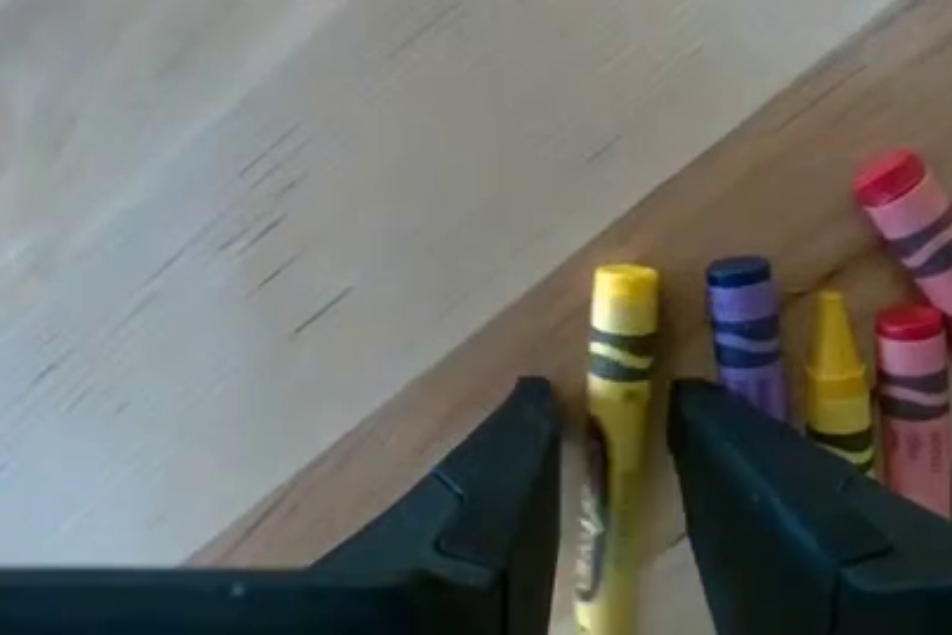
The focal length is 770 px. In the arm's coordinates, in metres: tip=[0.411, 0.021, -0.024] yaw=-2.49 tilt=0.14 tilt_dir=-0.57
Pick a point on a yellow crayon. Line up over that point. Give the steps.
Yellow crayon: pixel (620, 419)
Spot straight below the gripper: (628, 415)
Gap right in the picture ≈ -0.002 m
Gap up in the picture ≈ 0.005 m
Picture right, in the arm's axes = (cos(yaw), sin(yaw)) = (cos(-2.49), sin(-2.49)) = (-0.795, -0.606)
Picture up, in the arm's axes = (-sin(yaw), cos(yaw)) = (0.606, -0.795)
Move = gap right × picture right + gap up × picture up = -0.002 × (-0.795, -0.606) + 0.005 × (0.606, -0.795) = (0.005, -0.003) m
New position = tip + move = (0.411, 0.021) + (0.005, -0.003) = (0.416, 0.018) m
Distance to move = √(0.005² + (-0.003)²) = 0.006 m
Lined up before moving (within 0.02 m)? 0.006 < 0.02, so yes
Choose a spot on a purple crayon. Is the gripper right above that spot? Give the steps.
Purple crayon: pixel (745, 324)
Spot straight below the gripper: (628, 415)
Gap right in the picture ≈ 0.012 m
Gap up in the picture ≈ 0.019 m
Picture right, in the arm's axes = (cos(yaw), sin(yaw)) = (cos(-2.49), sin(-2.49)) = (-0.795, -0.606)
Picture up, in the arm's axes = (-sin(yaw), cos(yaw)) = (0.606, -0.795)
Move = gap right × picture right + gap up × picture up = 0.012 × (-0.795, -0.606) + 0.019 × (0.606, -0.795) = (0.002, -0.022) m
New position = tip + move = (0.411, 0.021) + (0.002, -0.022) = (0.413, -0.001) m
Distance to move = √(0.002² + (-0.022)²) = 0.022 m
Lined up (within 0.02 m)? 0.022 ≥ 0.02, so no
